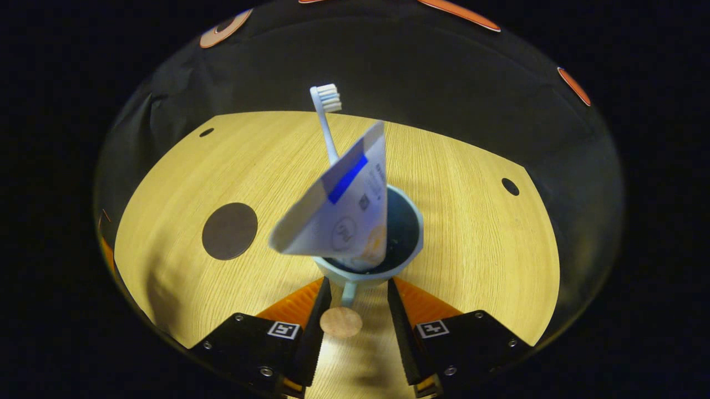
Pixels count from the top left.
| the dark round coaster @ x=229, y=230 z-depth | 183 mm |
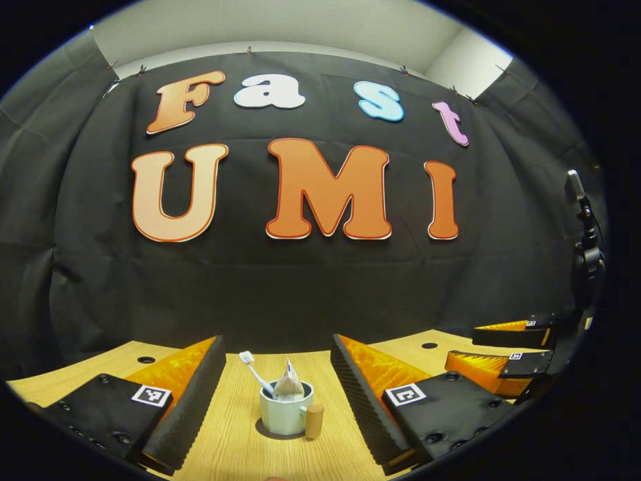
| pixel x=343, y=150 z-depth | 640 mm |
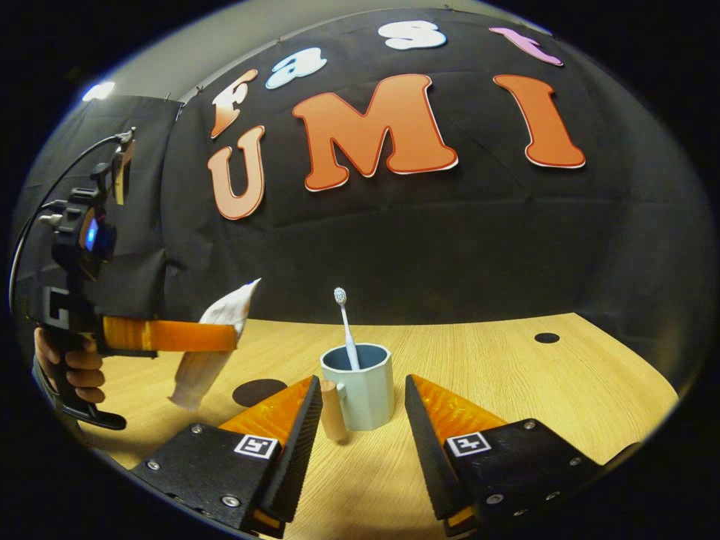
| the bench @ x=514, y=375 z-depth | 275 mm |
